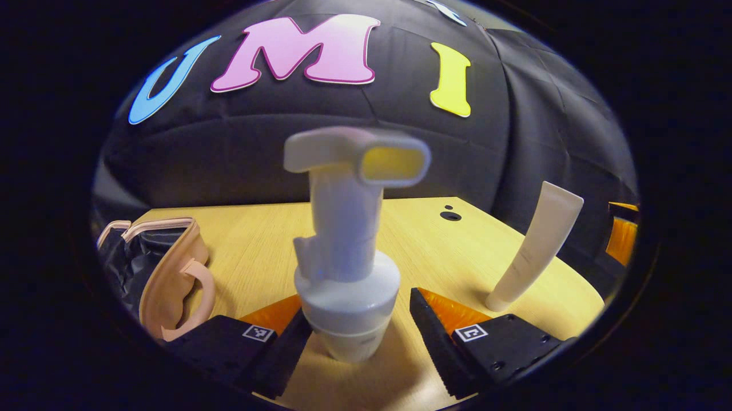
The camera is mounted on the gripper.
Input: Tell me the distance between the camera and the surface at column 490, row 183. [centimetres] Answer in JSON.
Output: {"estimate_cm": 54.3}
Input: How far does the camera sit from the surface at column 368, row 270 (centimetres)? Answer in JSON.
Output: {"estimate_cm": 8.3}
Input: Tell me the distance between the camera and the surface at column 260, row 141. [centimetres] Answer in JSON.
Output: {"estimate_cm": 30.7}
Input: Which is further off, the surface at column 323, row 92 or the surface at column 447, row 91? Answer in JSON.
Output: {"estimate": "surface at column 447, row 91"}
